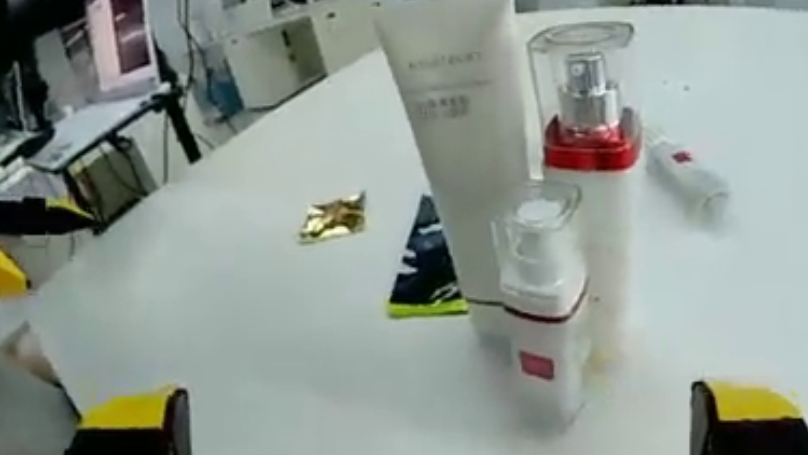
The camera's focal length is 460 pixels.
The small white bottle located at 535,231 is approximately 29 millimeters in width.
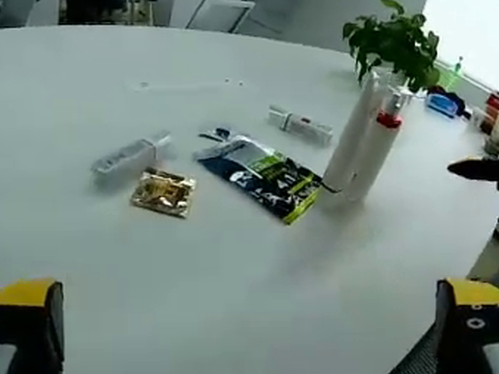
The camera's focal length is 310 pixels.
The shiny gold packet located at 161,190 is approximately 63 millimeters in width.
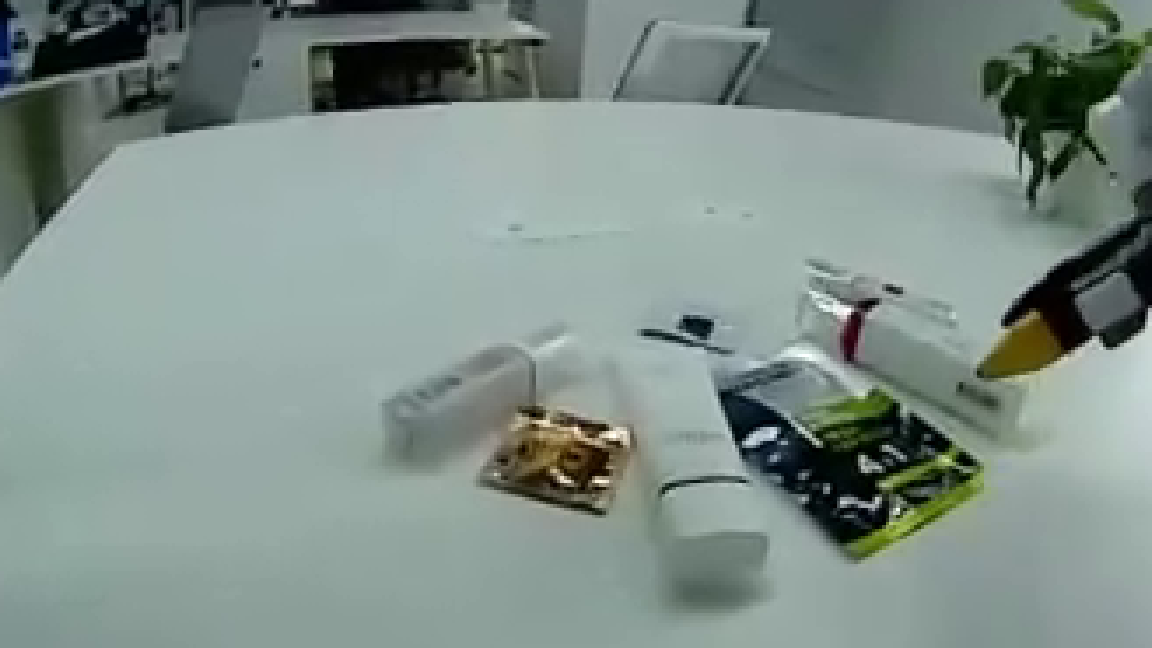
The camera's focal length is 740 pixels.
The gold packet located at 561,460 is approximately 64 millimeters in width.
